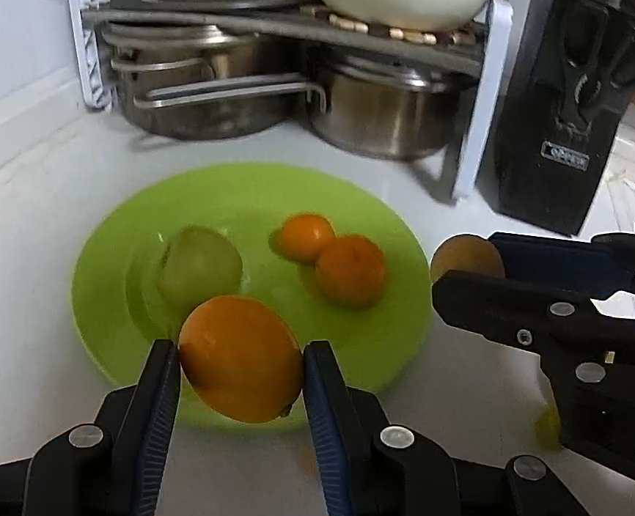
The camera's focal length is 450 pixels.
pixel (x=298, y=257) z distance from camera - 0.29 m.
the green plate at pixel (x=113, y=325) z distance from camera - 0.23 m.
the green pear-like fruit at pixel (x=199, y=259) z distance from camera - 0.23 m.
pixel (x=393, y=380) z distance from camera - 0.24 m.
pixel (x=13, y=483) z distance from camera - 0.06 m.
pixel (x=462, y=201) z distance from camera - 0.38 m.
